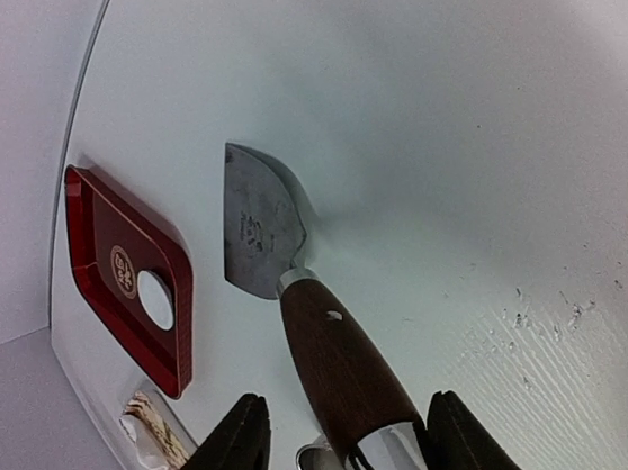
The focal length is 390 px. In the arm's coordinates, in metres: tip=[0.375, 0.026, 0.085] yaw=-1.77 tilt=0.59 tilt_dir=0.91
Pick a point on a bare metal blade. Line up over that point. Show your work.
Bare metal blade: at (263, 235)
Spot straight below the gripper: (360, 407)
Gap right in the picture ≈ -0.108 m
Gap up in the picture ≈ 0.014 m
Picture right, in the arm's axes = (cos(yaw), sin(yaw)) = (cos(-1.77), sin(-1.77)) = (-0.198, -0.980)
Picture up, in the arm's axes = (-sin(yaw), cos(yaw)) = (0.980, -0.198)
Move = gap right × picture right + gap up × picture up = -0.108 × (-0.198, -0.980) + 0.014 × (0.980, -0.198) = (0.035, 0.103) m
Goal = tip + move = (0.375, 0.026) + (0.035, 0.103) = (0.410, 0.129) m
Distance to move = √(0.035² + 0.103²) = 0.109 m
Lined up already (within 0.02 m)? 0.109 ≥ 0.02, so no
